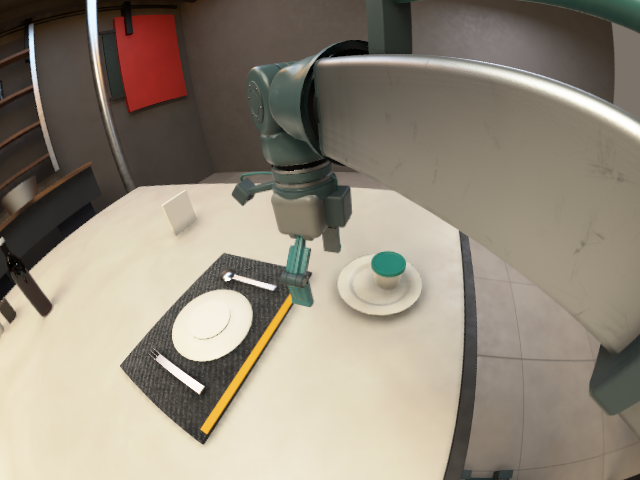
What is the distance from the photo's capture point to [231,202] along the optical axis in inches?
38.27

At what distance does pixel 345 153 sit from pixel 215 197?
1064mm

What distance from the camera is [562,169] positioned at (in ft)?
0.124

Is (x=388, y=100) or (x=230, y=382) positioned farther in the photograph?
(x=230, y=382)

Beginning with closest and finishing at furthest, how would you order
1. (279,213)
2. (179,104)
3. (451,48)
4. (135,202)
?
(279,213)
(135,202)
(451,48)
(179,104)

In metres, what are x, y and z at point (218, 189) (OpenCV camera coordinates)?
(-0.505, -0.251, 1.137)

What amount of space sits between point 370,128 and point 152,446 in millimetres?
514

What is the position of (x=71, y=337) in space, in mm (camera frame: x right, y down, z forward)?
(-729, 286, 415)

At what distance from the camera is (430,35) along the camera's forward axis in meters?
1.816

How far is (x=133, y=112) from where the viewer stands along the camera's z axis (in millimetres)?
2445

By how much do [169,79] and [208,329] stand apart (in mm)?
4104

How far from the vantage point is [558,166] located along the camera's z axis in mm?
39

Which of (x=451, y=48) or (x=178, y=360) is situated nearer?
(x=178, y=360)

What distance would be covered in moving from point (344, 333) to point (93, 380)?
1.927ft

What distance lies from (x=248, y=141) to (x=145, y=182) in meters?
1.722

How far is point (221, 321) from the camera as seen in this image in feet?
1.452

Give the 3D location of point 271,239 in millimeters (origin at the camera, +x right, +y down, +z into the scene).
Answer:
(-140, -1, 703)

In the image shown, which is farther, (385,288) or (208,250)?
(208,250)

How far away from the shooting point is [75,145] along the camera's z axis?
1.786 meters

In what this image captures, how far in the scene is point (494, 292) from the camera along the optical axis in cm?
128.7

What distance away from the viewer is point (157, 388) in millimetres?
327

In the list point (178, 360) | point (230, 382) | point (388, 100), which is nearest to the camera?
point (388, 100)

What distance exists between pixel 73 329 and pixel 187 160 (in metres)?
3.828
